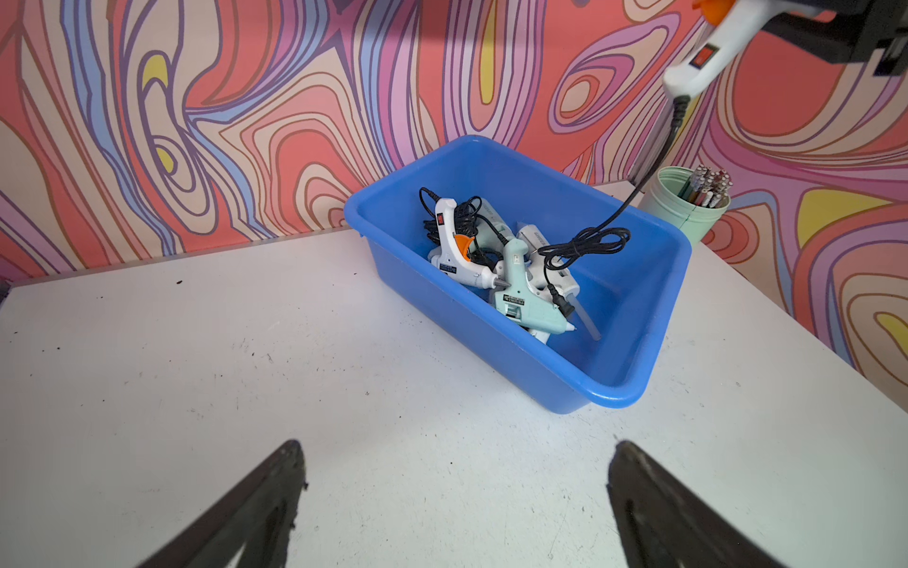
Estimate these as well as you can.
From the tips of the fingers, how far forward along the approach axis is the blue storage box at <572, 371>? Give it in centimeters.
16.2 centimeters
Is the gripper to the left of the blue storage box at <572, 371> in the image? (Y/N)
Y
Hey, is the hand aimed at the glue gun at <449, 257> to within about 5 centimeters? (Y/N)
N
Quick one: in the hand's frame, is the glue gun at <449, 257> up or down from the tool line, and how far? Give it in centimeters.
down 8.9 centimeters
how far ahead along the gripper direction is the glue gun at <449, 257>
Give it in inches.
13.8 inches
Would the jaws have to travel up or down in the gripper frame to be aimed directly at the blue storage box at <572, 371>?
down
